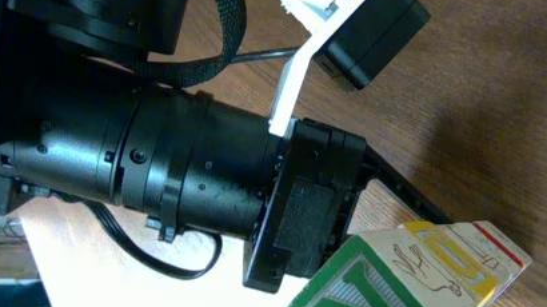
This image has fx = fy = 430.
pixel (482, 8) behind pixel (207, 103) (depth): 6.4 centimetres
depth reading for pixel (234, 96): 39.6 centimetres
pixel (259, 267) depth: 16.0 centimetres
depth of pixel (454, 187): 23.6 centimetres
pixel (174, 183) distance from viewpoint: 17.4 centimetres
